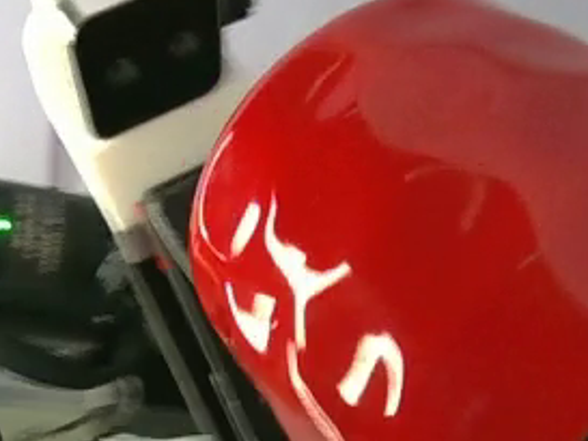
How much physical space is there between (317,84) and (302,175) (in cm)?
1.6

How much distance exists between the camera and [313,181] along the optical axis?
0.132 m

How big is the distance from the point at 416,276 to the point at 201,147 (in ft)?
0.424

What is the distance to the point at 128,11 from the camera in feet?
0.689

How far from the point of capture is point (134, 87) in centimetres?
22.2

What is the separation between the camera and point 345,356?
123 millimetres

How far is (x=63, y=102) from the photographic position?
0.219 meters

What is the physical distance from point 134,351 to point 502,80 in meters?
0.223

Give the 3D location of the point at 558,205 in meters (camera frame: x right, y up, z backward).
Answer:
(0.034, 0.002, -0.113)

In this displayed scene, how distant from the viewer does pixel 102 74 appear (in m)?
0.215

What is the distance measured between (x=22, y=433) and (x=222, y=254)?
0.751m

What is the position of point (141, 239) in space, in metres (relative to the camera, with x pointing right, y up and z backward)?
(-0.041, -0.005, -0.222)

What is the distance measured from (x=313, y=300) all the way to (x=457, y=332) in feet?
0.081

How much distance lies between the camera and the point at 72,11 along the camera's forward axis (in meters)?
0.205

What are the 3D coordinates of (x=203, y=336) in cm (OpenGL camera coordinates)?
(-2.4, -3.1, -22.0)

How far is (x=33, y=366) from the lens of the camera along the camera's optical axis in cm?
29.1

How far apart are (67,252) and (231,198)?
6.19 inches

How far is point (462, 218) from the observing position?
0.117 m
